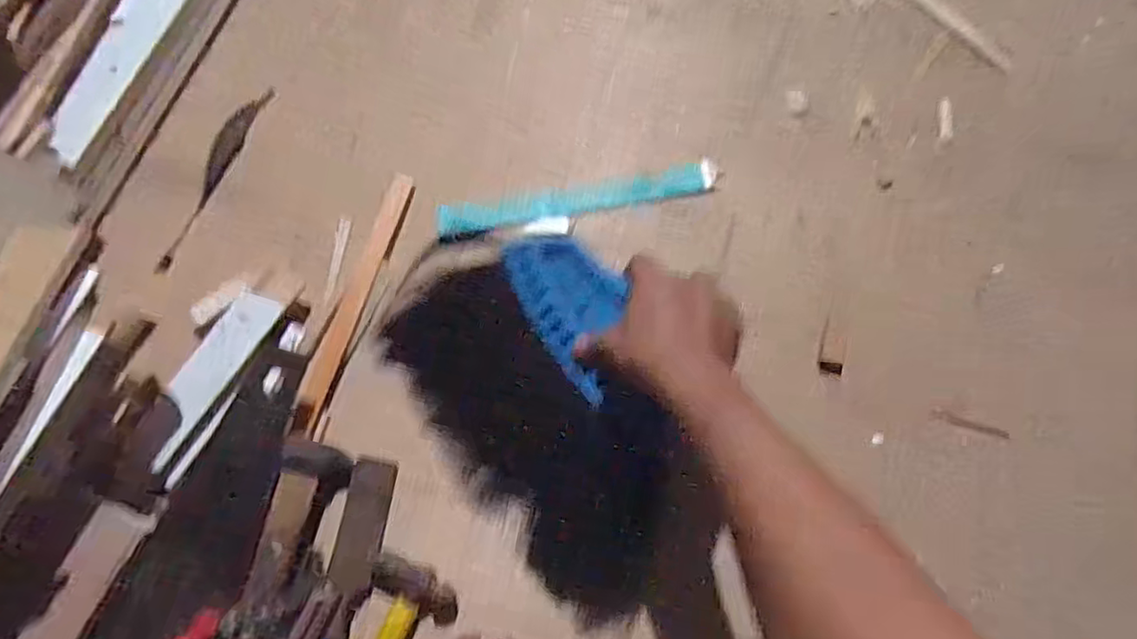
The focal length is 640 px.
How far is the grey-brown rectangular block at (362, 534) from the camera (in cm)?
57.2
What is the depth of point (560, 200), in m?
0.66
